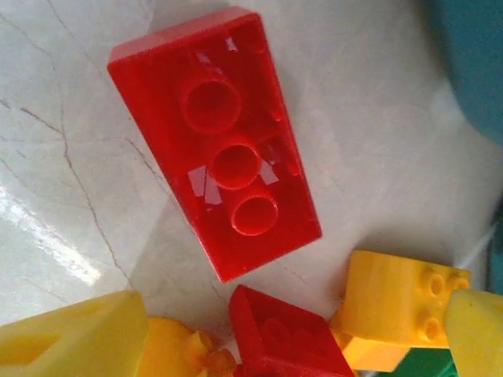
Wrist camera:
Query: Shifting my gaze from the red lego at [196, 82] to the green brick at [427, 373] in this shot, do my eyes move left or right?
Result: right
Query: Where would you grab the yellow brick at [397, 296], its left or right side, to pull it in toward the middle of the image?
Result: left
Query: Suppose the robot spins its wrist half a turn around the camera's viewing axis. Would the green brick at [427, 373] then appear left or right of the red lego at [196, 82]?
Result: left
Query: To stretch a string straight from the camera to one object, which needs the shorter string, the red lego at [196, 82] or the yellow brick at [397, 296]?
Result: the red lego
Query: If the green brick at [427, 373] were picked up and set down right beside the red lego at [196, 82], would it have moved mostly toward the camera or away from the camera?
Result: toward the camera
